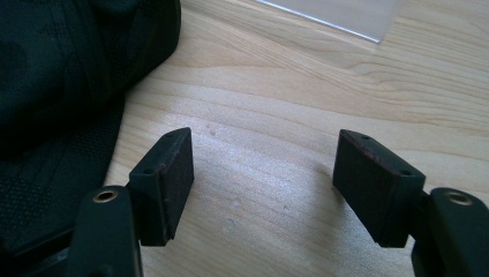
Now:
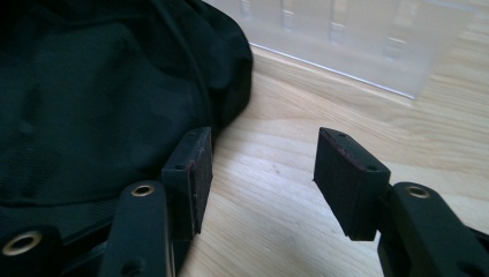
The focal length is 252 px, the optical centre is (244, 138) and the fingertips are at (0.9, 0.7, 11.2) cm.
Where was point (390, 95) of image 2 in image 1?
[351, 38]
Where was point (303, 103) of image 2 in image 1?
[248, 47]
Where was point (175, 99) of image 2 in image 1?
[33, 17]
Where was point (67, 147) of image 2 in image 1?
out of view
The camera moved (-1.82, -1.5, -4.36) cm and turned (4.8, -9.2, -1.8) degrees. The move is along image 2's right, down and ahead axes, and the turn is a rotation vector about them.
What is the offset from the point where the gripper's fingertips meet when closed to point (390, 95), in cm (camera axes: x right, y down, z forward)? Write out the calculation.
In image 1: (351, 38)
Lens distortion: small
Without the rotation = (351, 38) rotated by (-4.8, 9.2, 1.8) degrees = (402, 58)
Shift in y = 58 - 95 = -37 px
Pixels from centre = 58 - 138 = -80 px
Depth = (focal length × move down - pixels from centre × move ahead) / shift = (252 × (-1.5) - (-80) × (-4.36)) / (-37) = (-378 - 348.8) / (-37) = -726.8 / (-37) = 19.6 cm
Right of the camera ≈ 11.5 cm
Down from the camera ≈ -3.4 cm
Offset = (right, down, depth) - fingertips = (11.5, -3.4, 19.6) - (0.9, 0.7, 11.2) = (10.6, -4.1, 8.4) cm
Between the fingers? no
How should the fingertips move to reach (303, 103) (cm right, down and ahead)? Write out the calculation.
In image 1: (248, 47)
Lens distortion: small
Without the rotation = (248, 47) rotated by (-4.8, 9.2, 1.8) degrees = (291, 70)
Shift in y = 70 - 103 = -33 px
Pixels from centre = 70 - 138 = -68 px
Depth = (focal length × move down - pixels from centre × move ahead) / shift = (252 × (-1.5) - (-68) × (-4.36)) / (-33) = (-378 - 296.48) / (-33) = -674.48 / (-33) = 20.4 cm
Right of the camera = (x - centre x) × depth / focal length = (303 - 244) × 20.4 / 252 = 4.8 cm
Down from the camera = (y - centre y) × depth / focal length = (103 - 138) × 20.4 / 252 = -2.8 cm
Offset = (right, down, depth) - fingertips = (4.8, -2.8, 20.4) - (0.9, 0.7, 11.2) = (3.9, -3.5, 9.2) cm
Between the fingers? no
